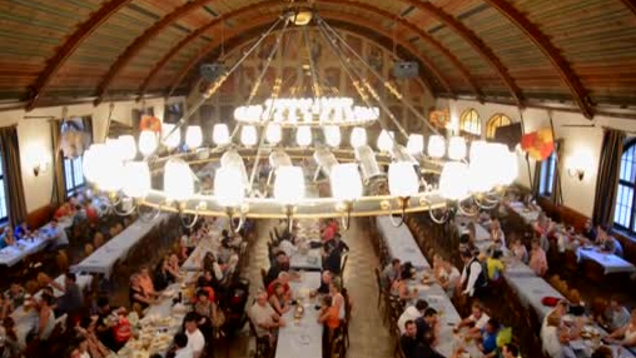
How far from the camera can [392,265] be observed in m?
9.23

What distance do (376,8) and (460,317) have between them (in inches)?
465

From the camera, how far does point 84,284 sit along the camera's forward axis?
8.87m

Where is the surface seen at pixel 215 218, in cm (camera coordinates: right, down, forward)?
(-263, 102, 1344)

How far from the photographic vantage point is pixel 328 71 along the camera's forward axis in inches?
875

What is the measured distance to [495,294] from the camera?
33.9 feet

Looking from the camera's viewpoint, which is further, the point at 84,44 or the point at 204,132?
the point at 204,132

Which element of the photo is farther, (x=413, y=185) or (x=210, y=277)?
(x=210, y=277)

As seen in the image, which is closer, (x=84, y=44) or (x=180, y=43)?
(x=84, y=44)

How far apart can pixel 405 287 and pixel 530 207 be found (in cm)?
748

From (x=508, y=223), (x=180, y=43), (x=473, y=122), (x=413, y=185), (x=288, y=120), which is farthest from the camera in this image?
(x=473, y=122)

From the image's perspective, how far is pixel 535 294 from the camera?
862 centimetres

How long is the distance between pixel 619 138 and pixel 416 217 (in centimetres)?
574

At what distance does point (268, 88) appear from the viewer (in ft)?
71.9

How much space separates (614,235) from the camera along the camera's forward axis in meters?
11.9

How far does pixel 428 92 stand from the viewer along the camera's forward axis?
22786 millimetres

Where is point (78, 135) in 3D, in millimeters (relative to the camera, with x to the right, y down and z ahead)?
(-6540, -1178, 14162)

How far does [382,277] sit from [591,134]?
273 inches

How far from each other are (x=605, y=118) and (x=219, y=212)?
11264 mm

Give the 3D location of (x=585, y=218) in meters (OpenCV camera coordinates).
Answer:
(6.40, 0.95, 12.85)

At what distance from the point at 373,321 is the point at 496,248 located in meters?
3.13

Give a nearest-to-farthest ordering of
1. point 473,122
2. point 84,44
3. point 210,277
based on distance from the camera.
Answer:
1. point 210,277
2. point 84,44
3. point 473,122

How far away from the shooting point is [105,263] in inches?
393
